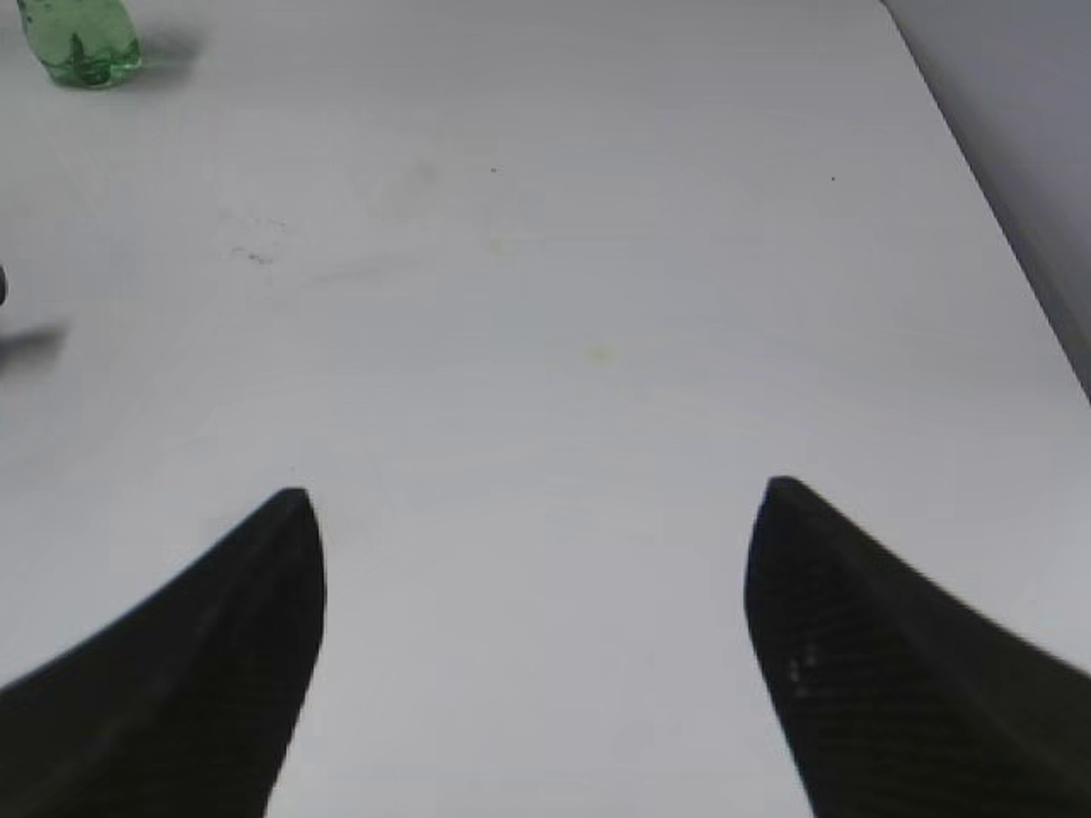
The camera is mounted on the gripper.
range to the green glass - 0.488 m
